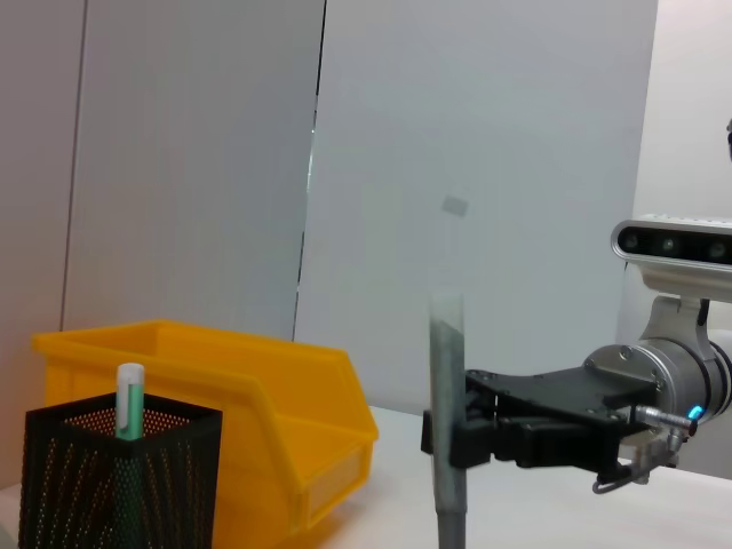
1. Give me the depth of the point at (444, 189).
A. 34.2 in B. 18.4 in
A.
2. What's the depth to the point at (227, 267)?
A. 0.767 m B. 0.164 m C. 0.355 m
A.
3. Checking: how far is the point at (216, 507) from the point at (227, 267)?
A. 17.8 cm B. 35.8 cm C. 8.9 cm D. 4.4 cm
B.
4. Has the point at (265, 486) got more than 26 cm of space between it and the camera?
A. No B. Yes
B.
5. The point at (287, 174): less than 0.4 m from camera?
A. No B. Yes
A.
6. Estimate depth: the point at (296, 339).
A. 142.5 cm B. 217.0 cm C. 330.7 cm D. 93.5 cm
D.
